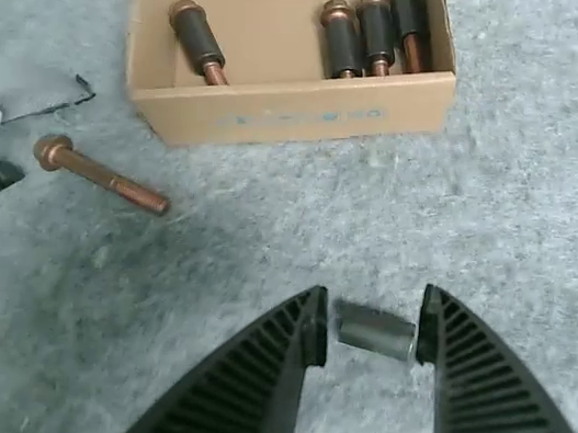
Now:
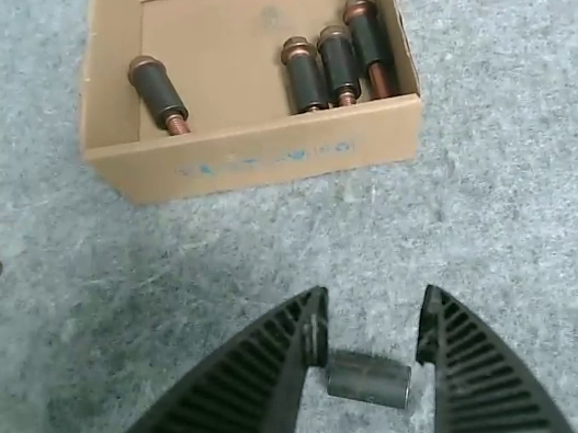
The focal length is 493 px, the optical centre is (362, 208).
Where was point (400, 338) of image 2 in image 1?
[408, 298]
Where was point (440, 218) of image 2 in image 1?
[456, 192]
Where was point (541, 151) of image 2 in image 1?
[558, 139]
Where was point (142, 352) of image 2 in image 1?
[166, 285]
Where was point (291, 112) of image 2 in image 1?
[325, 73]
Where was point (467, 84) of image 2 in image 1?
[497, 65]
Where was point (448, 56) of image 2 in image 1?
[481, 35]
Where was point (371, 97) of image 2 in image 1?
[404, 67]
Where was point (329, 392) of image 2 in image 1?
[339, 339]
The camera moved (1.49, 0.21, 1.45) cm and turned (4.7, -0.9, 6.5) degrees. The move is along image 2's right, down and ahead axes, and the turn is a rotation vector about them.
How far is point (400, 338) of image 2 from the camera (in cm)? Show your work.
Match in image 1: (408, 298)
Lens distortion: small
Corrected for the turn = (408, 298) rotated by (-4.7, 0.9, -6.5) degrees = (429, 334)
Parallax in x = 429 - 400 = 29 px
Pixels from centre = 429 - 362 = 67 px
Depth = (focal length * move right - pixels from centre * move ahead) / parallax = (493 * 1.49 - 67 * 1.45) / 29 = (734.57 - 97.15) / 29 = 637.42 / 29 = 22.0 cm
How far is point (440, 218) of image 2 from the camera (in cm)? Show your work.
Match in image 1: (456, 192)
Lens distortion: small
Corrected for the turn = (456, 192) rotated by (-4.7, 0.9, -6.5) degrees = (464, 221)
Parallax in x = 464 - 440 = 24 px
Pixels from centre = 464 - 362 = 102 px
Depth = (focal length * move right - pixels from centre * move ahead) / parallax = (493 * 1.49 - 102 * 1.45) / 24 = (734.57 - 147.9) / 24 = 586.67 / 24 = 24.4 cm
